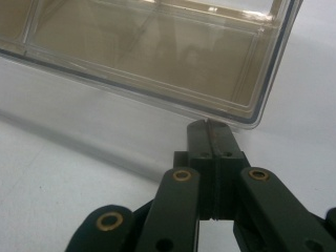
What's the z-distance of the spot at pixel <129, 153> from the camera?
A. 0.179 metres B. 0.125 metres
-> A
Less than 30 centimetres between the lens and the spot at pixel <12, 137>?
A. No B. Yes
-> B
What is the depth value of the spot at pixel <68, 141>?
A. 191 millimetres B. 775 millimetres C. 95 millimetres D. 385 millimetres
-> A
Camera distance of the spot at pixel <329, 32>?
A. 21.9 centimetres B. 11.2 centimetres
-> A
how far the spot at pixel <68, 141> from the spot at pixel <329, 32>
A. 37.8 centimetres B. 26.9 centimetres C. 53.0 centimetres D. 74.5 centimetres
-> B
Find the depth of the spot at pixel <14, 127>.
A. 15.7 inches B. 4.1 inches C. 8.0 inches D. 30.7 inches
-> C
